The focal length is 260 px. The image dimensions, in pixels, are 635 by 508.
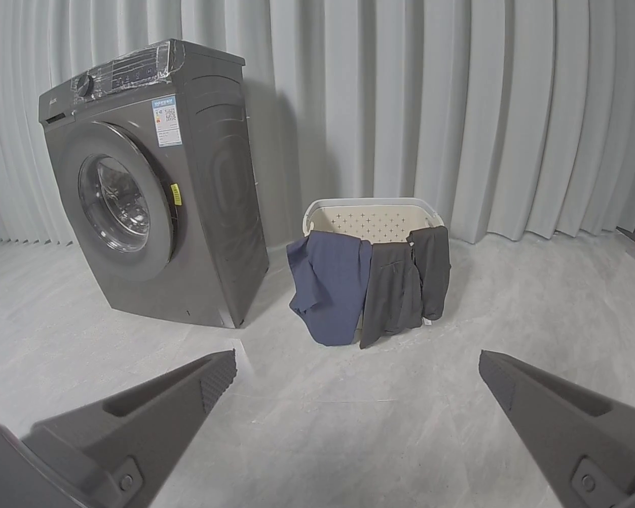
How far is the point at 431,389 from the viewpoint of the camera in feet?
2.048

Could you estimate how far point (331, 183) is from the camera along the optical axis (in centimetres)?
116.8

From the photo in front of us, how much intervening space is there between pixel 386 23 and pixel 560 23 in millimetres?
827

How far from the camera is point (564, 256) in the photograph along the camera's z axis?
39.19 inches

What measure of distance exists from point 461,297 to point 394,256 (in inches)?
17.83

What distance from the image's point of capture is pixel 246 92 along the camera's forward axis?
2.972ft

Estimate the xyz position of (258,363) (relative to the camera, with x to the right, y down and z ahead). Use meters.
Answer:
(-0.177, 0.325, 0.763)

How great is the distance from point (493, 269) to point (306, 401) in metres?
0.921

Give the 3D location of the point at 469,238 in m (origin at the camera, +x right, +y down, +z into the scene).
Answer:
(0.737, -0.064, 1.158)

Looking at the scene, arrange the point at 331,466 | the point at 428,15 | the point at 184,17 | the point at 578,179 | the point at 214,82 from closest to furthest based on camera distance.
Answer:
the point at 331,466
the point at 214,82
the point at 428,15
the point at 184,17
the point at 578,179

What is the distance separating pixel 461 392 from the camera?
1.959ft

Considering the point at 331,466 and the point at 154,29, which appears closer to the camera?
the point at 331,466

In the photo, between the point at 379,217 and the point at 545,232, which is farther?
the point at 545,232

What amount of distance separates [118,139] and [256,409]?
735 mm

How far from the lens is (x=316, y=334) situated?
2.476ft

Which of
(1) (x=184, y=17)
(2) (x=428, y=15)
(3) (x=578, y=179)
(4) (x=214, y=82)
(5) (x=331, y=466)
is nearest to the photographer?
(5) (x=331, y=466)

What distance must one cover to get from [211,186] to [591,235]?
200.8cm

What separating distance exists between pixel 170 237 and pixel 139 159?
20.3 centimetres

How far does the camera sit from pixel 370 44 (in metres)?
0.797

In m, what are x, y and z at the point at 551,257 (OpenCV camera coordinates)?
(1.145, 0.050, 1.009)

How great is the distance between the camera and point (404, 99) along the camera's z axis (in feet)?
2.801

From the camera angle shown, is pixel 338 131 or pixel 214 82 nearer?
pixel 214 82

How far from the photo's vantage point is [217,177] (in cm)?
70.0
